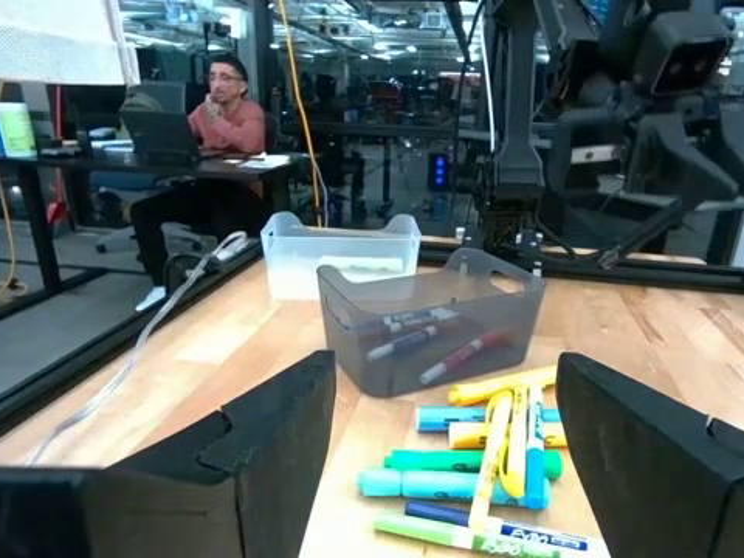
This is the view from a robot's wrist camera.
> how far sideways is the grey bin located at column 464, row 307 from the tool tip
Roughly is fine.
right 4cm
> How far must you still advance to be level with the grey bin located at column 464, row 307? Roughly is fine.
30cm
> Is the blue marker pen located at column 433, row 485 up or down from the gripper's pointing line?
down
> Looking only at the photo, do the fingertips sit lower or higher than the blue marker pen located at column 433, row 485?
higher
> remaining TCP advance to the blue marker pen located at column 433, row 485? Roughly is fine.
16cm
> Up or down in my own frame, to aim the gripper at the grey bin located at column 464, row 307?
down
